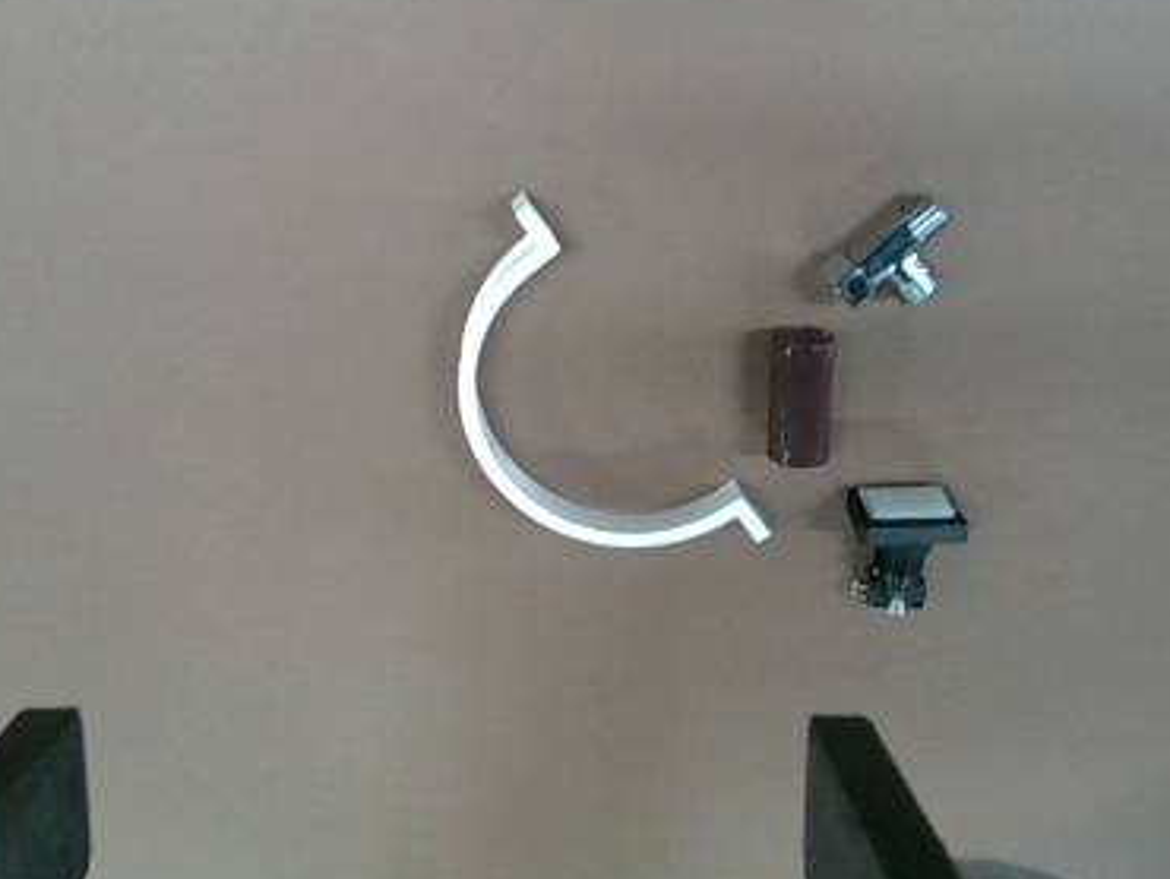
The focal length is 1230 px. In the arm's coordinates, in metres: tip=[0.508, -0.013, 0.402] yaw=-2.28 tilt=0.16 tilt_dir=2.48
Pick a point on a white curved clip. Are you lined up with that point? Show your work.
White curved clip: pixel (621, 529)
Where the gripper would land: (490, 232)
Error right in the picture ≈ 0.059 m
Error up in the picture ≈ -0.143 m
Picture right, in the arm's axes = (cos(yaw), sin(yaw)) = (cos(-2.28), sin(-2.28)) = (-0.651, -0.759)
Picture up, in the arm's axes = (-sin(yaw), cos(yaw)) = (0.759, -0.651)
Move = error right * picture right + error up * picture up = 0.059 * (-0.651, -0.759) + (-0.143) * (0.759, -0.651) = (-0.147, 0.048) m
New position = tip + move = (0.508, -0.013) + (-0.147, 0.048) = (0.361, 0.035) m
Distance to move = sqrt((-0.147)^2 + 0.048^2) = 0.155 m
Lined up (within 0.02 m)? 0.155 >= 0.02, so no
